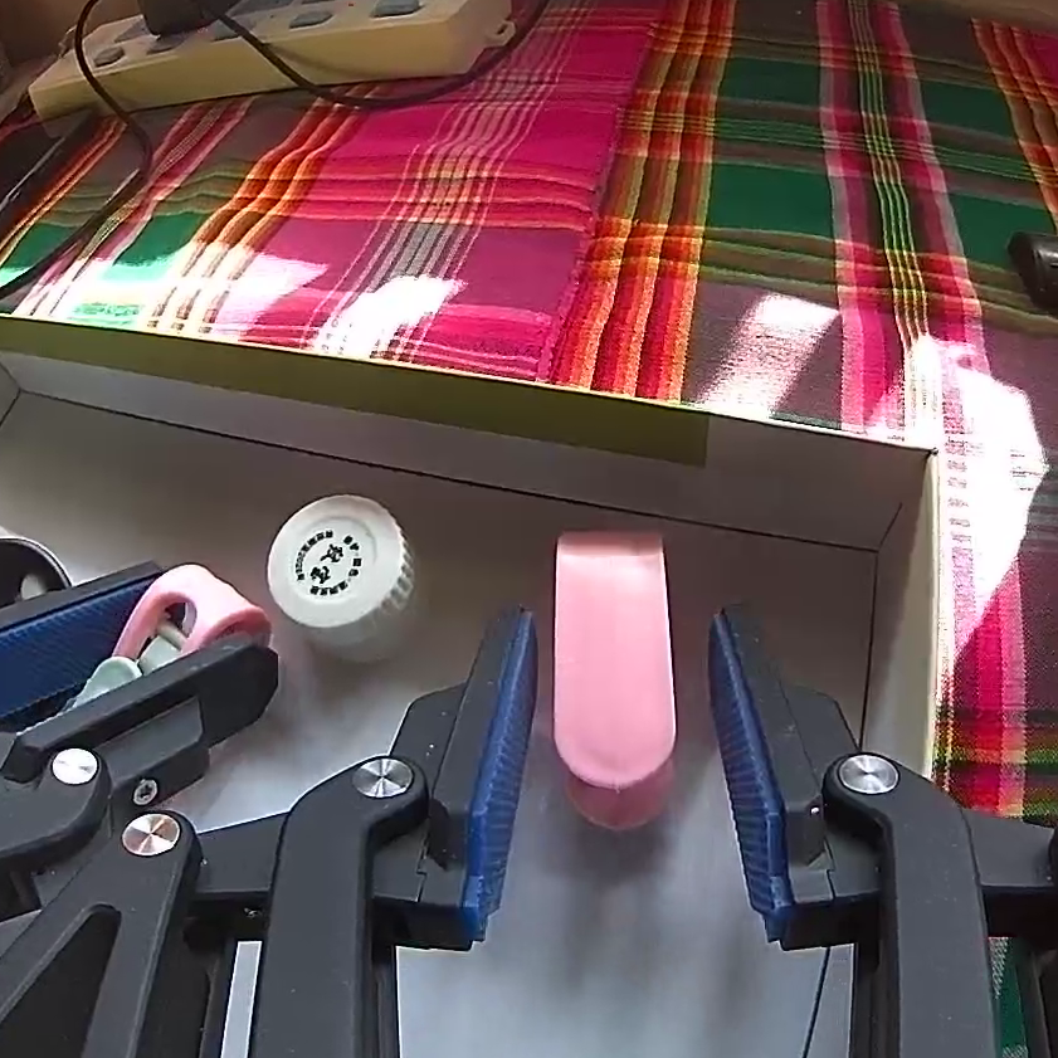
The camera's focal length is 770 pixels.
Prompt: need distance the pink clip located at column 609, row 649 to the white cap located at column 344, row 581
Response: 4.8 centimeters

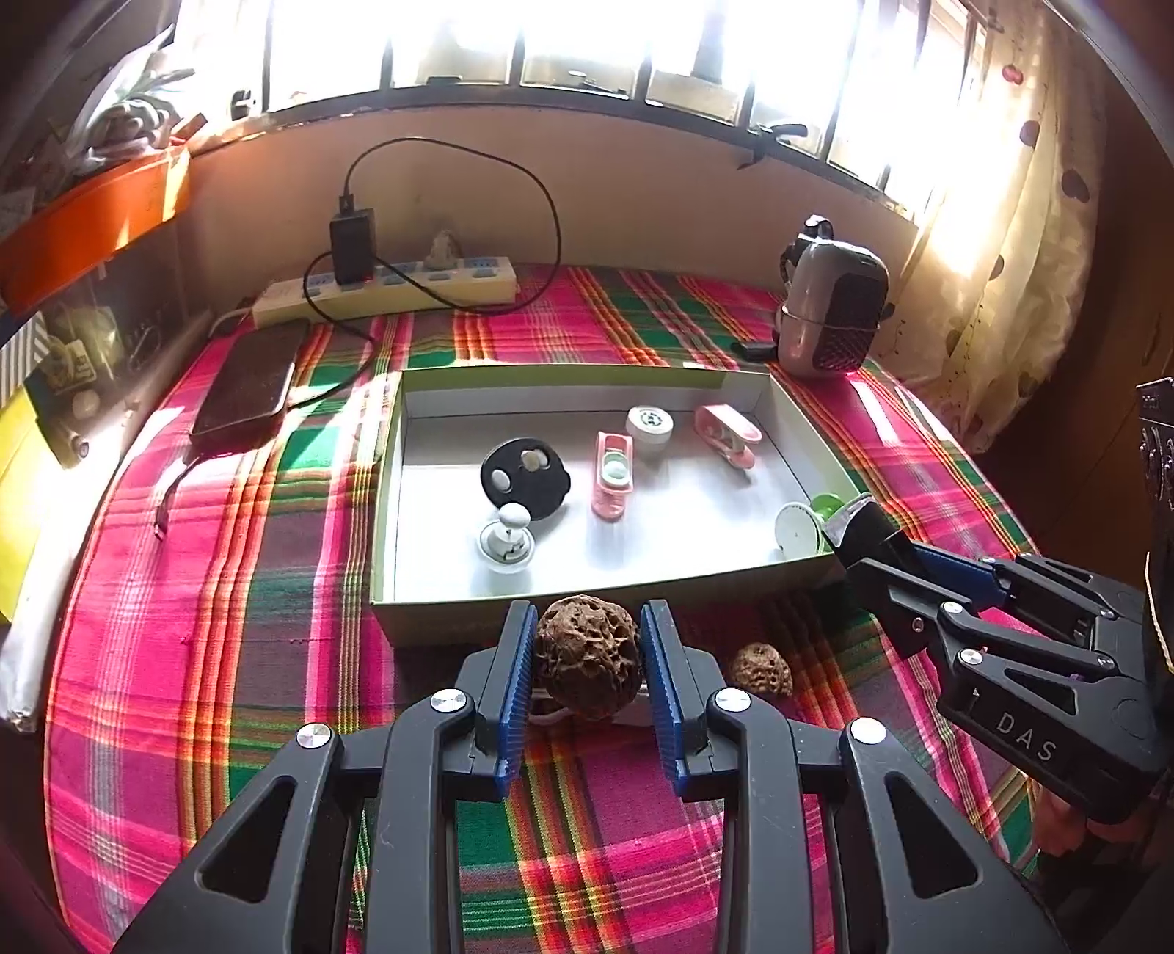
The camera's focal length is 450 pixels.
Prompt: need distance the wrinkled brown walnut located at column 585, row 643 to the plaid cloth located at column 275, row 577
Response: 16.1 centimeters

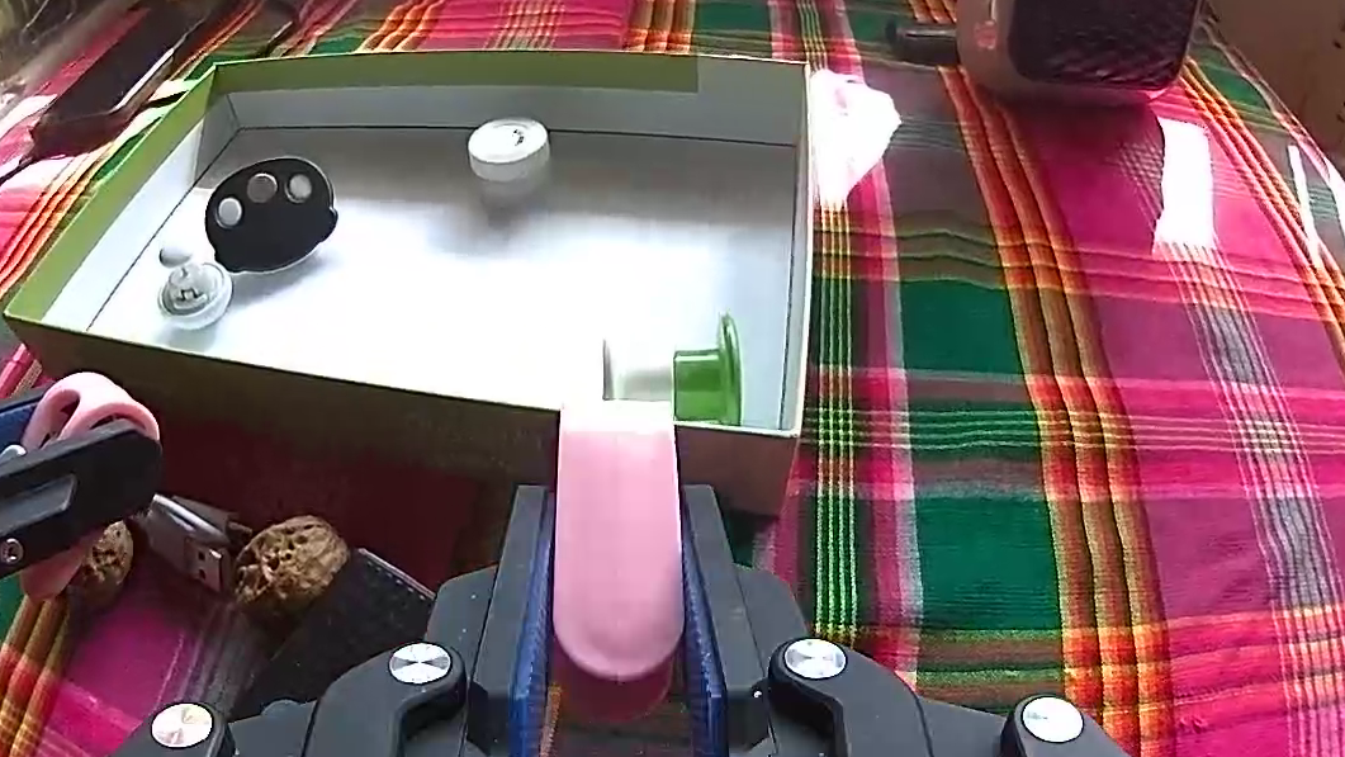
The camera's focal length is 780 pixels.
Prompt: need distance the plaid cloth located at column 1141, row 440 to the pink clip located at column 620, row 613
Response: 16.6 centimeters

